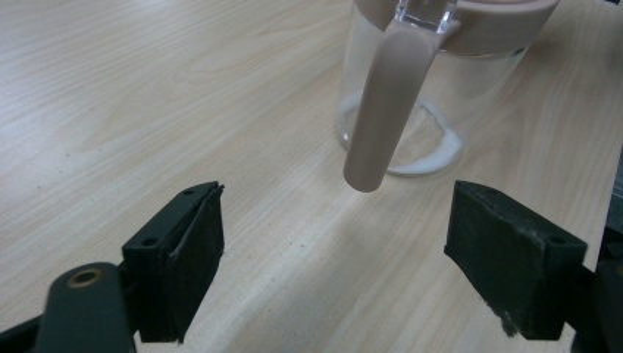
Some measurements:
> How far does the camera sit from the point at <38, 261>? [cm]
13.5 centimetres.
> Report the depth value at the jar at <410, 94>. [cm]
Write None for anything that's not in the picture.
10.6 centimetres.
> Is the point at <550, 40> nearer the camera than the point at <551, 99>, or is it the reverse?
The point at <551, 99>.
